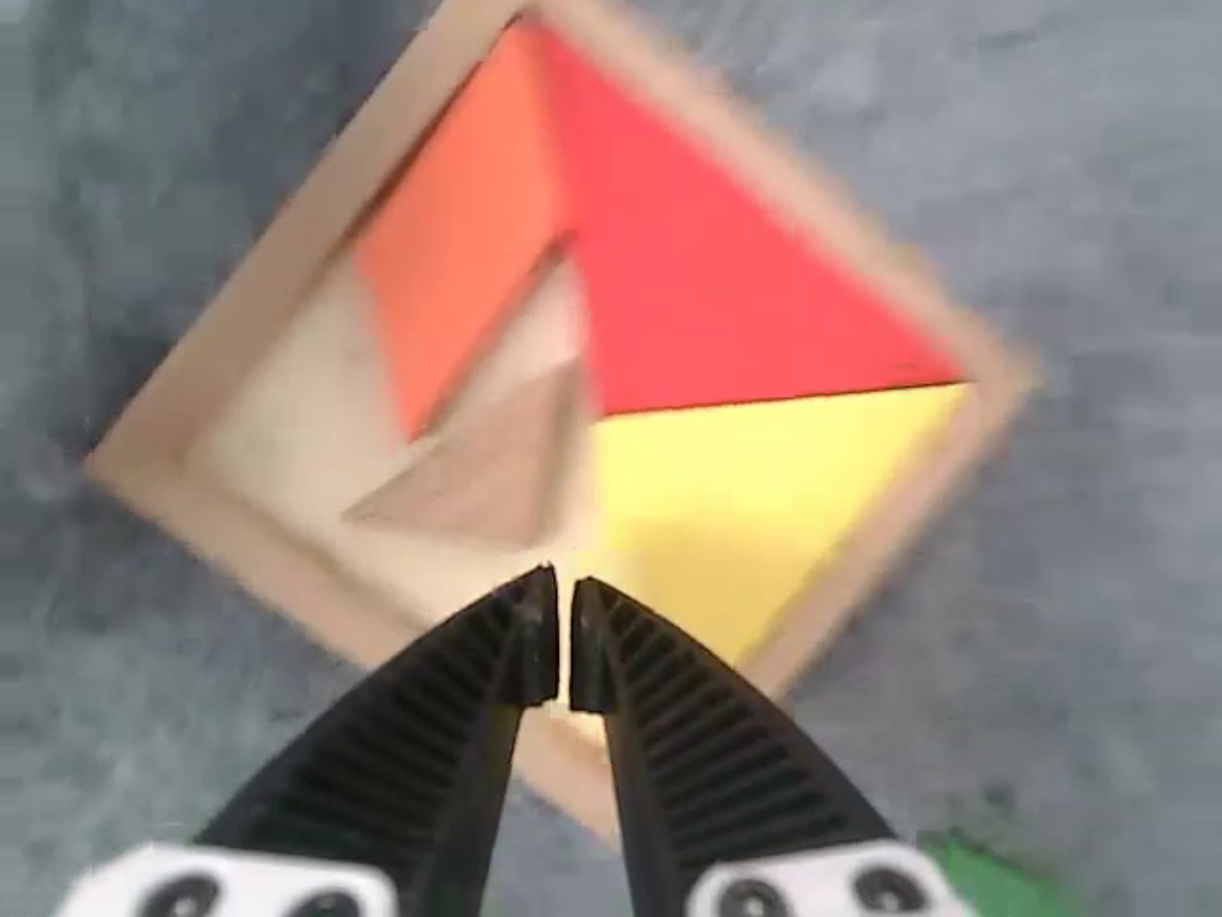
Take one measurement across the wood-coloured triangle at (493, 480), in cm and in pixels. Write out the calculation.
Physical size: about 2.6 cm
Edges: (450, 428), (539, 535)
Size in the image = sqrt((539 - 450)^2 + (535 - 428)^2) = 139 px
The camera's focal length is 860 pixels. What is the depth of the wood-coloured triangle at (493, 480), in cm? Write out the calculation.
Distance from the camera = focal length * physical size / size in the image = 860 * 2.6 / 139 = 16.1 cm
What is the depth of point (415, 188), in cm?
14.6
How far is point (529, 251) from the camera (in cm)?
14.8
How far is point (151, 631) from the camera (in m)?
0.158
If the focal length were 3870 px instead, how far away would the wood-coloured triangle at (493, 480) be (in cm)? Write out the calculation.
Distance from the camera = focal length * physical size / size in the image = 3870 * 2.6 / 139 = 72.4 cm
